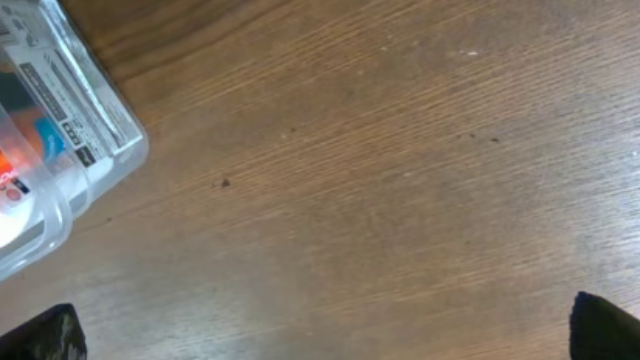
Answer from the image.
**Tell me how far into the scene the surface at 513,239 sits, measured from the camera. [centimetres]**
27.6 cm

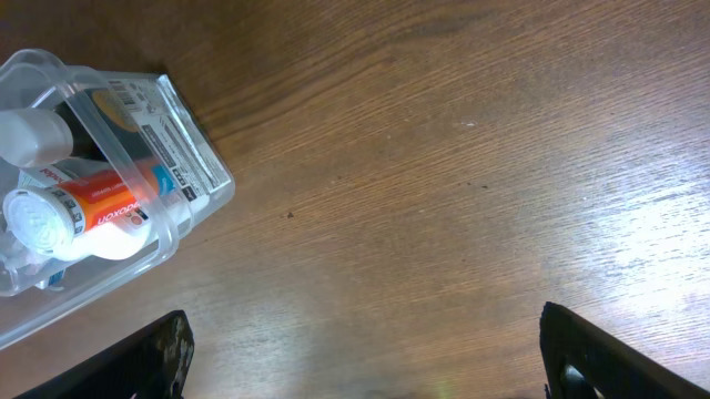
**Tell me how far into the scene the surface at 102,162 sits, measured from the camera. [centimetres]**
21.5 cm

